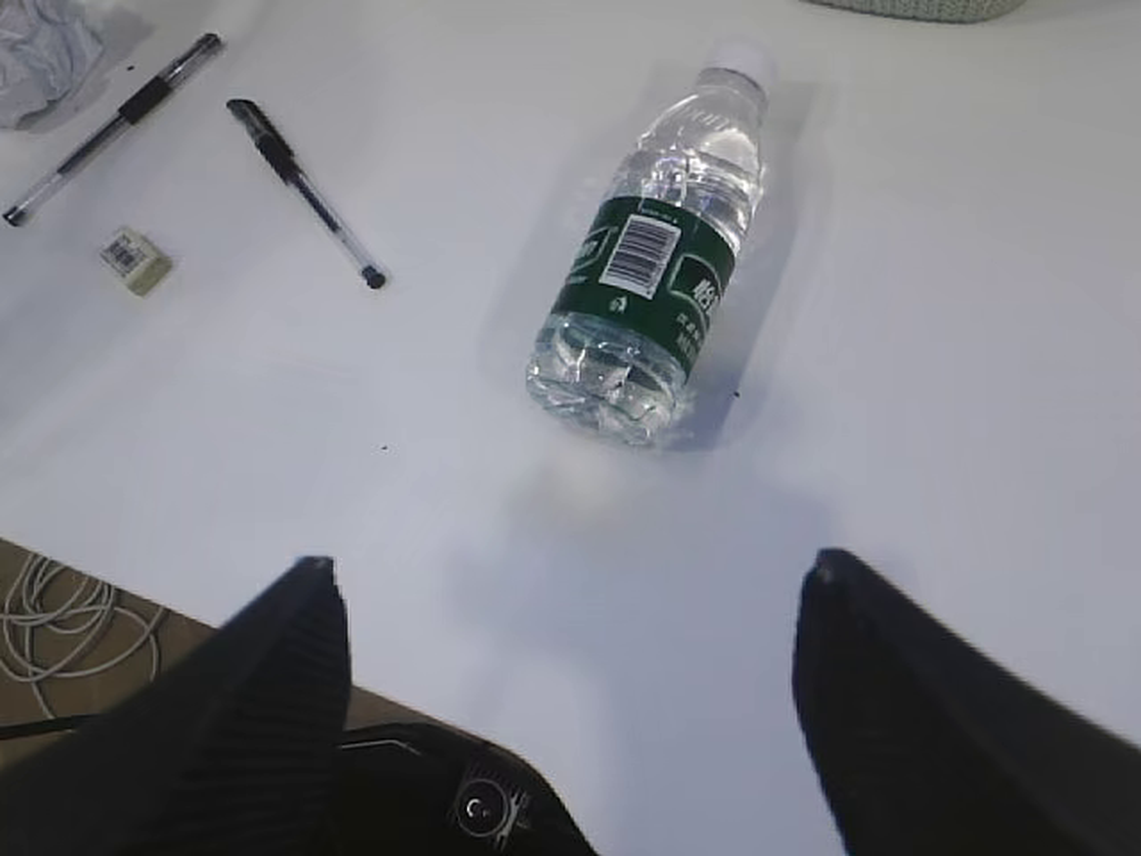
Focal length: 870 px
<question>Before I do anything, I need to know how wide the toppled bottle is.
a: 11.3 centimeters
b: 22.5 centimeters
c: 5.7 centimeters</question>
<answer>c</answer>
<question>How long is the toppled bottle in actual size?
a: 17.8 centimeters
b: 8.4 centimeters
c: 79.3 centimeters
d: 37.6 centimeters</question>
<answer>a</answer>
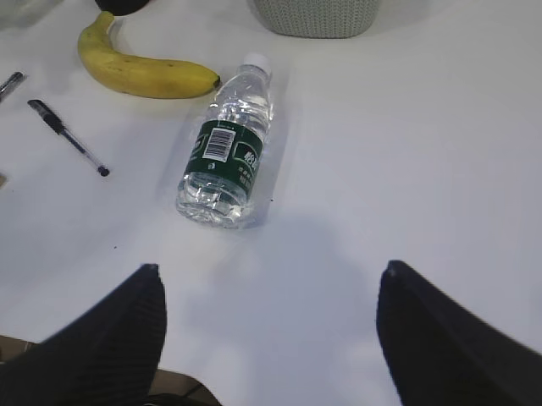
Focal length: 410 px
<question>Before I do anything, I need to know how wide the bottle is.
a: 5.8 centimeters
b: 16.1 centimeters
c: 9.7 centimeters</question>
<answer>a</answer>
